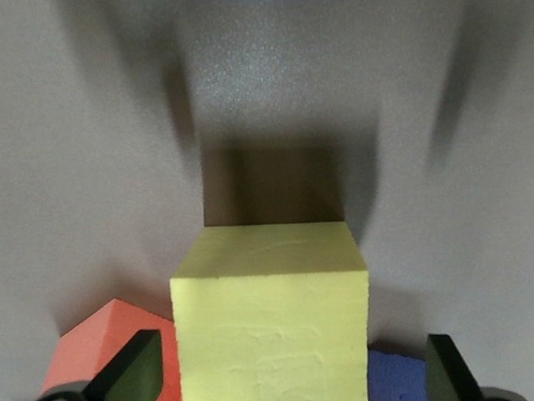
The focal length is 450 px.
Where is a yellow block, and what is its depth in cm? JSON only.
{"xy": [271, 297], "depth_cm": 14.5}
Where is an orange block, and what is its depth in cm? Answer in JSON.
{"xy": [89, 347], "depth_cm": 22.2}
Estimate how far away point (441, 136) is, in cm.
17.3
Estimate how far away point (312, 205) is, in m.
0.195
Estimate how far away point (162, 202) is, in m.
0.188
